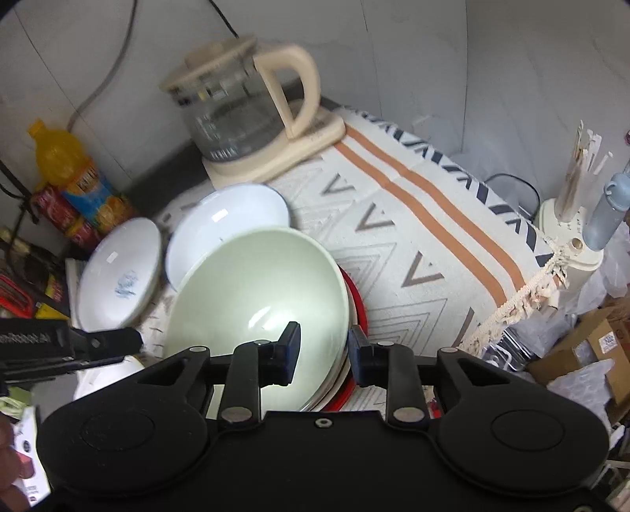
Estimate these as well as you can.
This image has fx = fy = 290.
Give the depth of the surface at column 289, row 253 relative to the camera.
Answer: 20.3 centimeters
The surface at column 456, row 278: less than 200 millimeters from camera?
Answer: No
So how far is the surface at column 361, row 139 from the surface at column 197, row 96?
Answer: 24.7 centimeters
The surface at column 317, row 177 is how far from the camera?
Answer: 39.5 centimeters
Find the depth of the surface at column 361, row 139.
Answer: 42.1 centimeters
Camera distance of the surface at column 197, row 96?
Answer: 29.4 centimeters
